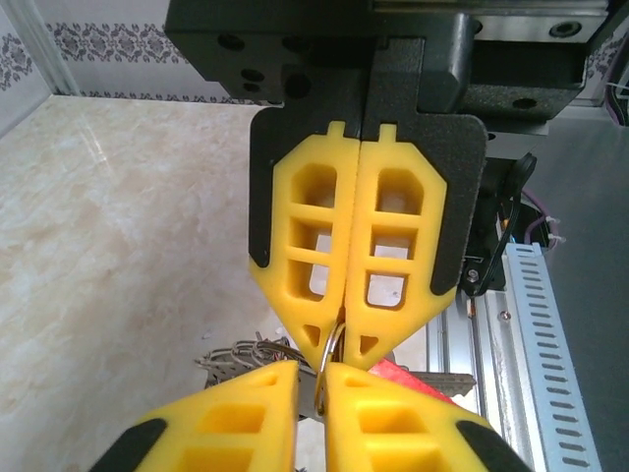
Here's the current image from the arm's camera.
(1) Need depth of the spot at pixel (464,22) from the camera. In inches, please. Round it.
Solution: about 3 inches
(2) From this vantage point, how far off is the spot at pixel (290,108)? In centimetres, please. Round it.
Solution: about 9 centimetres
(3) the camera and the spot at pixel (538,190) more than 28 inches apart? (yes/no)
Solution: no
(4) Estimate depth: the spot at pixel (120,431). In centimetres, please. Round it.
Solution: about 33 centimetres
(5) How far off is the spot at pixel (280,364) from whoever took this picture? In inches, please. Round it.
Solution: about 3 inches
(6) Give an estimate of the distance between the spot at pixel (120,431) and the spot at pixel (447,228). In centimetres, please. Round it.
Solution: about 36 centimetres
